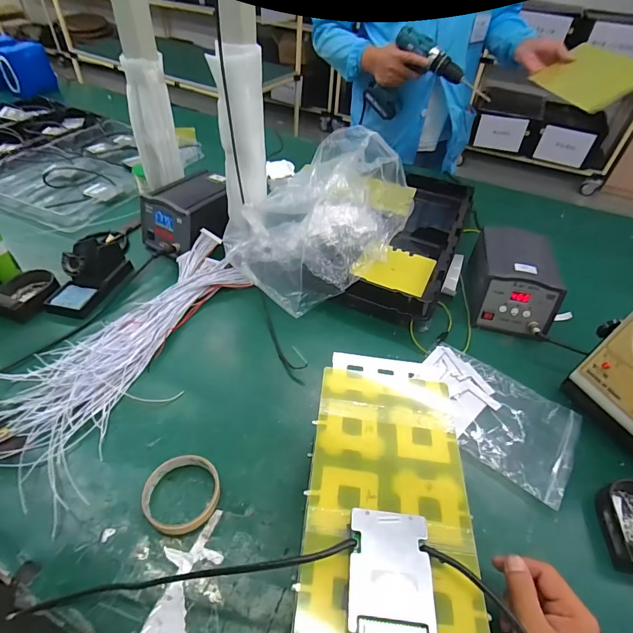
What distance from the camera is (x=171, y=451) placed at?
0.494 m

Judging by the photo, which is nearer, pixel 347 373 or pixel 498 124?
pixel 347 373

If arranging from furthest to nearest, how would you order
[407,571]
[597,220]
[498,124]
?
[498,124] → [597,220] → [407,571]

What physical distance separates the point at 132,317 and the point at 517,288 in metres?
0.627

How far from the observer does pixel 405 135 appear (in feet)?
3.583

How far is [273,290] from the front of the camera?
638 mm

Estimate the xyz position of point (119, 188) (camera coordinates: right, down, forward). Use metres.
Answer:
(-0.464, -0.302, 0.919)

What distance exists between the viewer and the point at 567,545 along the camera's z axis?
1.477ft

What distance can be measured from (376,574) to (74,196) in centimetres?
101.8

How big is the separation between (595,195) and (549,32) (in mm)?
914

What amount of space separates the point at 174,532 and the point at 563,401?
56.3cm

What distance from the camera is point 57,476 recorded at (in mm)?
458

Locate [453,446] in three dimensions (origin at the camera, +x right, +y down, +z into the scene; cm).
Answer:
(13.2, 12.6, 37.5)

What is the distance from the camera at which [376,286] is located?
638mm

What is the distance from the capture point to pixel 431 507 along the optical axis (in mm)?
335

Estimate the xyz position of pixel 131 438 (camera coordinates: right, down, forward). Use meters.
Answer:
(-0.240, 0.158, 0.504)

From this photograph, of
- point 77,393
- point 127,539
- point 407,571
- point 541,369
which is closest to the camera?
point 407,571

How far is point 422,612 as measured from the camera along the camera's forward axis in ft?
0.889

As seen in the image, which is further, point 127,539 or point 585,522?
point 585,522

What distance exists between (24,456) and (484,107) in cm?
262.2

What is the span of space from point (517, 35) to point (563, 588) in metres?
1.148

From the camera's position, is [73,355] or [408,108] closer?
[73,355]

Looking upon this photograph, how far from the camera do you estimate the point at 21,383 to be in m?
0.534
